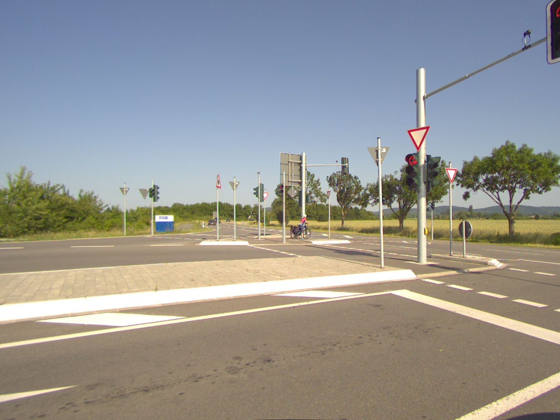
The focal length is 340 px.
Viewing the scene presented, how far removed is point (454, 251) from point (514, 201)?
24786 mm

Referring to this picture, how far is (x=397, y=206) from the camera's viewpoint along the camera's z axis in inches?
1809

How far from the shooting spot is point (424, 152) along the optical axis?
1091 cm

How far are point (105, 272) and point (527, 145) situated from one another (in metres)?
35.9

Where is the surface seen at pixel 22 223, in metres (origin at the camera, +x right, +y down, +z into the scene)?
(-19.79, 1.04, 27.47)

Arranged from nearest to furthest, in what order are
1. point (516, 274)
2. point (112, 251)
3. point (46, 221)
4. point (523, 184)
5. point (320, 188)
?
point (516, 274) < point (112, 251) < point (46, 221) < point (523, 184) < point (320, 188)

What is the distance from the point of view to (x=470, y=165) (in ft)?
110

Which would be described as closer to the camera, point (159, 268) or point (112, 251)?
point (159, 268)

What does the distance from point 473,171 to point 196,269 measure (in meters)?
33.2

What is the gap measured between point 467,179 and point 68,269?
114ft

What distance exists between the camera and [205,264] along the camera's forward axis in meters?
8.73

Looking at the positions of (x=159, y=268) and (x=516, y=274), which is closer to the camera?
(x=159, y=268)

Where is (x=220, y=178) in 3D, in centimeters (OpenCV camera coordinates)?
(-306, -158, 1805)

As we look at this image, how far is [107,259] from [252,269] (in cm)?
497

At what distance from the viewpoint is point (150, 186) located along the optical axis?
81.6 ft

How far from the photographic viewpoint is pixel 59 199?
33575 mm

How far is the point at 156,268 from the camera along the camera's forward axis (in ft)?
25.8

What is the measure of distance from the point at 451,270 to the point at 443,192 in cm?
3559

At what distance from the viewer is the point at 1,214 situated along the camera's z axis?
27.7m

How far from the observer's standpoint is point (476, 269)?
917 cm

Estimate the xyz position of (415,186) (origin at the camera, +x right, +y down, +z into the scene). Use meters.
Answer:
(4.34, -0.73, 10.82)

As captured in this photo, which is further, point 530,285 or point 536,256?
point 536,256

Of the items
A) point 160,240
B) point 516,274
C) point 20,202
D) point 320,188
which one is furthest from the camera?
point 320,188
